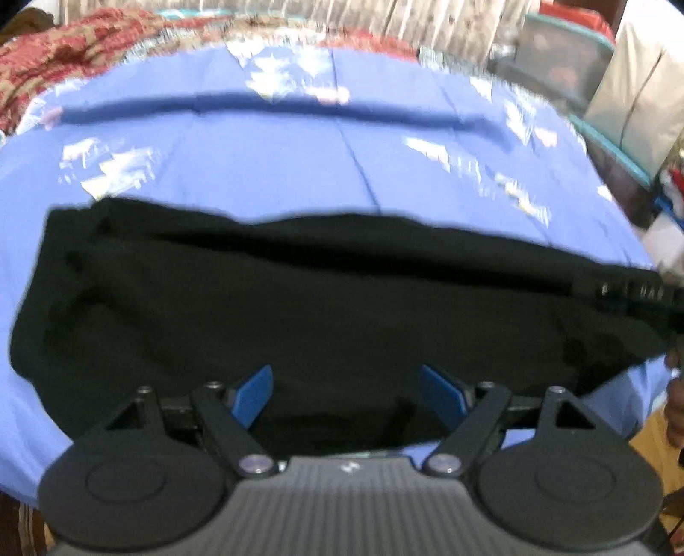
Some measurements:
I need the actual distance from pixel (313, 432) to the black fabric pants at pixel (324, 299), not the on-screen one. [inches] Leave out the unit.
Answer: 3.7
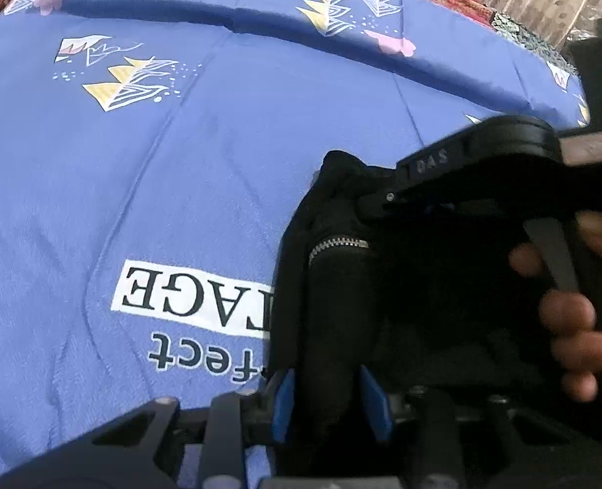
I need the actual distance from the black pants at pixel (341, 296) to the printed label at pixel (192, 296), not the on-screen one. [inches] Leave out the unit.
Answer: 3.2
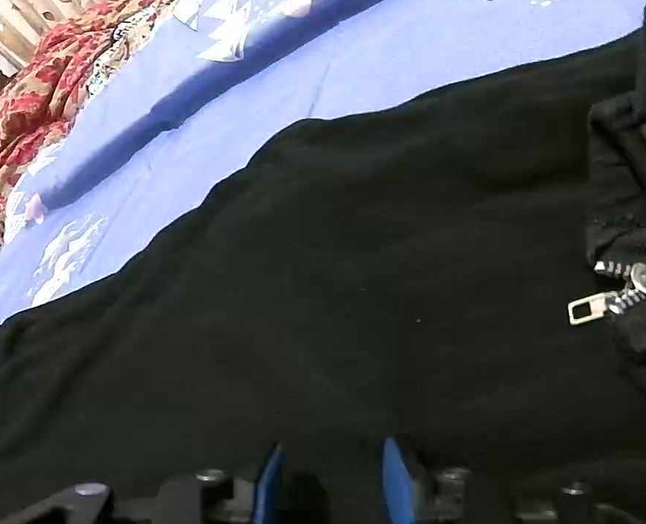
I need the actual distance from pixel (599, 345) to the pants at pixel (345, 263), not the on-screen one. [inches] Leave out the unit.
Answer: 4.2
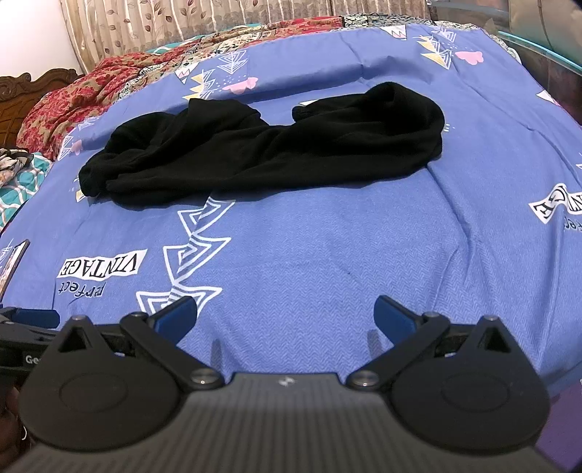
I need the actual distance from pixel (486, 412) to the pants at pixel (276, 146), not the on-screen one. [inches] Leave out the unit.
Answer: 12.6
